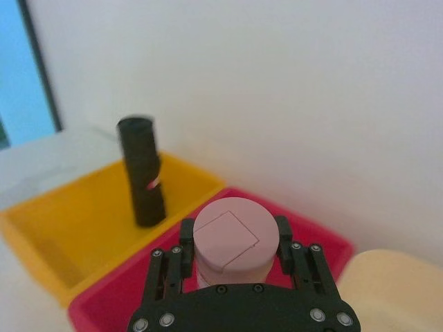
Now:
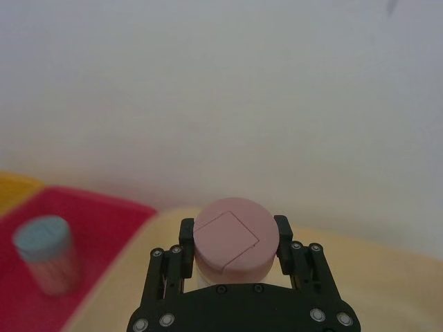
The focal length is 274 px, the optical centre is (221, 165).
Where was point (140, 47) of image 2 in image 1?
[365, 45]
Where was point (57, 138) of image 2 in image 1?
[227, 132]
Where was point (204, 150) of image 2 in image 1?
[410, 175]
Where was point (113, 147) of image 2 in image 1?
[288, 151]
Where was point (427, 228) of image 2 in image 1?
out of view
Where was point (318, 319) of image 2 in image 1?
on the gripper
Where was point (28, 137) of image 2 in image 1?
[199, 127]
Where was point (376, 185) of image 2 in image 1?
out of view
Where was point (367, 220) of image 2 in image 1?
out of view
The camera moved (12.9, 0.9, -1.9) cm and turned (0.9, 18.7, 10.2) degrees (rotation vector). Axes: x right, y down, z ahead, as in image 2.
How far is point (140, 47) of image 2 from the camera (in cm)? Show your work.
In image 1: (365, 45)
Lens distortion: small
Corrected for the turn = (365, 45) rotated by (-0.9, -18.7, -10.2) degrees = (244, 47)
Shift in x = 244 − 140 = 104 px
Pixels from centre = 244 − 221 = 23 px
Depth = (focal length × move right − pixels from centre × move ahead) ÷ shift = (274 × 12.9 − 23 × (-1.9)) ÷ 104 = (3534.6 − (-43.7)) ÷ 104 = 3578.3 ÷ 104 = 34.4 cm
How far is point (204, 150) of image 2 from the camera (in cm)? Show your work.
In image 1: (410, 175)
Lens distortion: small
Corrected for the turn = (410, 175) rotated by (-0.9, -18.7, -10.2) degrees = (299, 156)
Shift in x = 299 − 204 = 95 px
Pixels from centre = 299 − 221 = 78 px
Depth = (focal length × move right − pixels from centre × move ahead) ÷ shift = (274 × 12.9 − 78 × (-1.9)) ÷ 95 = (3534.6 − (-148.2)) ÷ 95 = 3682.8 ÷ 95 = 38.8 cm
